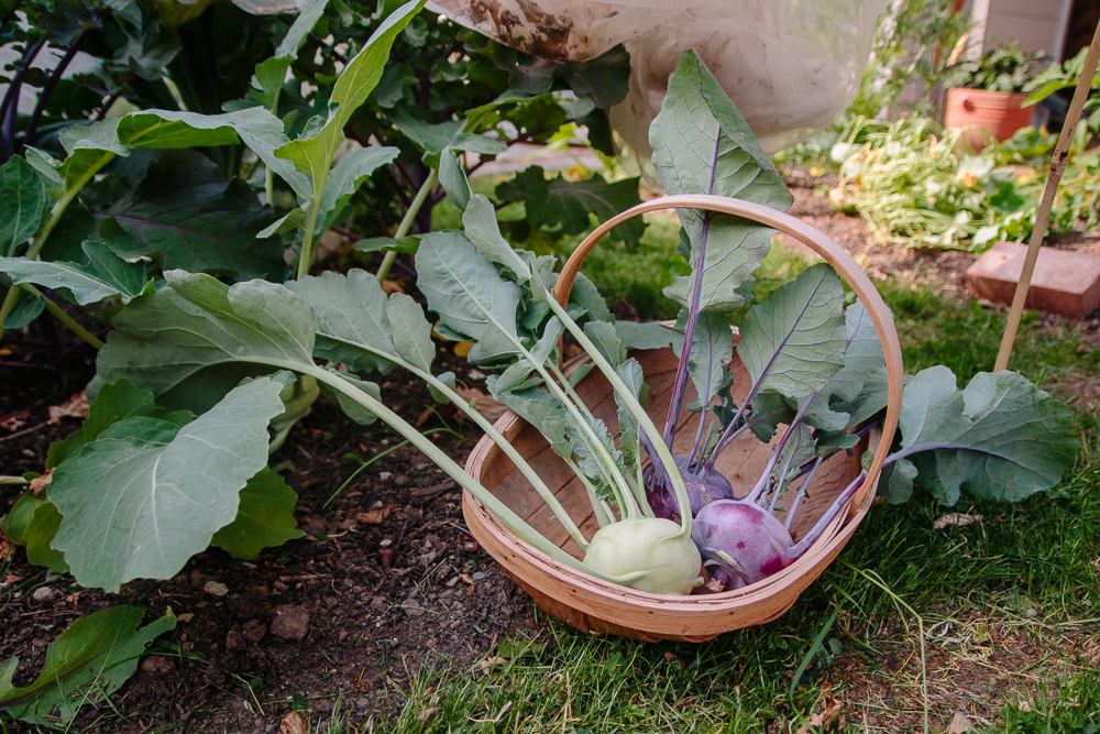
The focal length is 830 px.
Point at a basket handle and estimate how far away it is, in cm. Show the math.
Location: (821, 250)
Edges: (639, 204), (903, 375)
Size in pixels = sqrt((903 - 639)^2 + (375 - 204)^2) = 315 px
Real size ≈ 24.1 cm
Depth = focal length * real size / size in pixels = 830 * 24.1 / 315 = 63.5 cm
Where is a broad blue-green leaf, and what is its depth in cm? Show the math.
Location: (717, 170)
Edges: (691, 51), (735, 308)
Size in pixels = sqrt((735 - 691)^2 + (308 - 51)^2) = 261 px
Real size ≈ 23.2 cm
Depth = focal length * real size / size in pixels = 830 * 23.2 / 261 = 73.8 cm
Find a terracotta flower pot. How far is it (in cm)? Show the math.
Location: (986, 114)
Edges: (944, 112), (1031, 116)
Size in pixels = sqrt((1031 - 944)^2 + (116 - 112)^2) = 87 px
Real size ≈ 22.6 cm
Depth = focal length * real size / size in pixels = 830 * 22.6 / 87 = 215.6 cm
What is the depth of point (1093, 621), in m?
0.718
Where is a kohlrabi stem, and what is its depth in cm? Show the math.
Location: (451, 468)
Edges: (273, 359), (623, 583)
Size in pixels = sqrt((623 - 273)^2 + (583 - 359)^2) = 416 px
Real size ≈ 34.8 cm
Depth = focal length * real size / size in pixels = 830 * 34.8 / 416 = 69.4 cm
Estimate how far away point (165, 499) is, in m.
0.595
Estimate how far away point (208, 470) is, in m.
0.599
